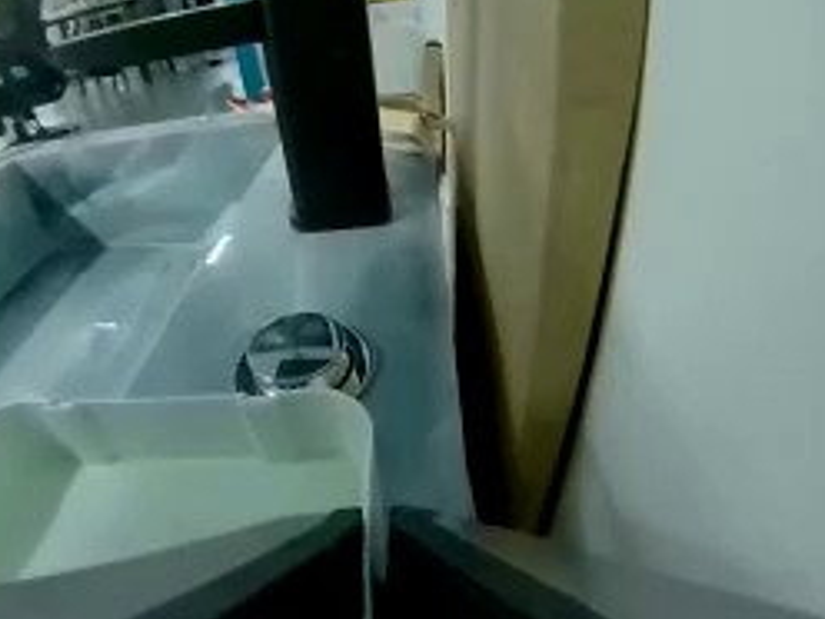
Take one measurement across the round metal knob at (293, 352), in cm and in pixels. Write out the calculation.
Real span: about 5.0 cm
Opposite edges: (245, 351), (378, 355)
Span in the image = sqrt((378 - 245)^2 + (355 - 351)^2) = 133 px
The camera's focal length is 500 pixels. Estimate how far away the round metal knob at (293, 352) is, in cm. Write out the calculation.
Depth = focal length * real span / span in the image = 500 * 5.0 / 133 = 18.8 cm
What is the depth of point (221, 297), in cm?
22.5
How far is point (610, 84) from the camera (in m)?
0.093
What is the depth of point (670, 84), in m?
0.079
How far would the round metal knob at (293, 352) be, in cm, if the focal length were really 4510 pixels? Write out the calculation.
Depth = focal length * real span / span in the image = 4510 * 5.0 / 133 = 169.5 cm
